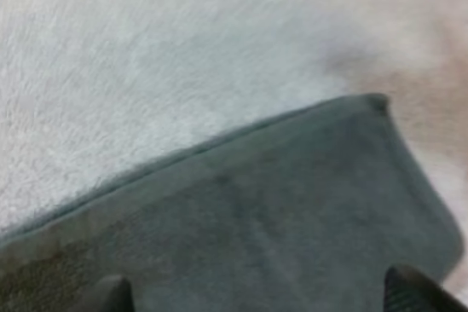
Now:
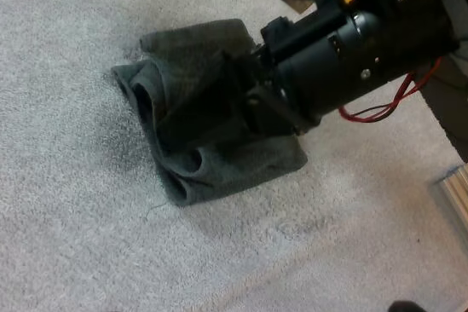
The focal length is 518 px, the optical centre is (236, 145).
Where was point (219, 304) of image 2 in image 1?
out of view
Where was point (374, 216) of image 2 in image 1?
out of view
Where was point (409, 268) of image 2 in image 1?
out of view
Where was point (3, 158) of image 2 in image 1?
out of view
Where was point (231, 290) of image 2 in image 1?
out of view
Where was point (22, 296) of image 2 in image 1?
out of view
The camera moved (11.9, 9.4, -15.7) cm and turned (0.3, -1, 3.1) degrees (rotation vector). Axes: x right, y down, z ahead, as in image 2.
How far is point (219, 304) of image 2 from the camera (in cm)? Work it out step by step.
Same point in image 1: out of view, so can't triangulate
Depth: about 35.3 cm
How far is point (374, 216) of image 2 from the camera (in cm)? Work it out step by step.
Same point in image 1: out of view, so can't triangulate
Depth: about 47.3 cm
